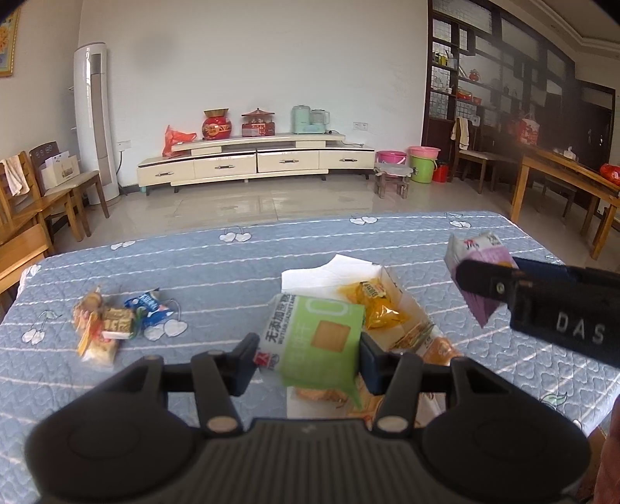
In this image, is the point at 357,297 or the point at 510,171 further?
the point at 510,171

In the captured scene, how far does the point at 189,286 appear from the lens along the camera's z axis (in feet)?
1.429

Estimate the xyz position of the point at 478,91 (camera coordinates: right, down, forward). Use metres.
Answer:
(2.049, -2.196, 2.585)

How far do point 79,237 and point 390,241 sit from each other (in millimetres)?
2001

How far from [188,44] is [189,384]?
2842 mm

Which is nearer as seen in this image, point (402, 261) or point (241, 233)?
point (402, 261)

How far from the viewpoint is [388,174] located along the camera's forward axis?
6.703 feet

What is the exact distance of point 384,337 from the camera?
13.51 inches

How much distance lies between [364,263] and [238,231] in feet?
0.942

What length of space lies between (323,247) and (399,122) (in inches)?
103.49

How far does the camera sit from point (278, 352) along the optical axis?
12.9 centimetres

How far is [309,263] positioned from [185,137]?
2361 millimetres

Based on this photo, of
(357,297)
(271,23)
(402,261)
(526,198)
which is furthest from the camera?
(526,198)

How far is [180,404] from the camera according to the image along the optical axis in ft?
0.858

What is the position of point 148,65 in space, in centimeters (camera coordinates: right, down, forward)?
(-143.3, -184.3, 180.4)

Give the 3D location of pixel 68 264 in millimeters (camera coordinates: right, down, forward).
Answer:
(-532, -18, 481)

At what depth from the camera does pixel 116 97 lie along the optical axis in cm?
187.0

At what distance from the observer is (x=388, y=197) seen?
2.217 meters

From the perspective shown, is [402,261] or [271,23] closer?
[402,261]

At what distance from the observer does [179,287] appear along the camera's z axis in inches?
17.03

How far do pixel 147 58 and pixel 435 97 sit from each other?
292.0 centimetres

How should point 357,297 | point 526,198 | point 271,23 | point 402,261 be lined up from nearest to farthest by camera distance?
1. point 357,297
2. point 402,261
3. point 271,23
4. point 526,198

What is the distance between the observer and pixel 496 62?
7.865 ft
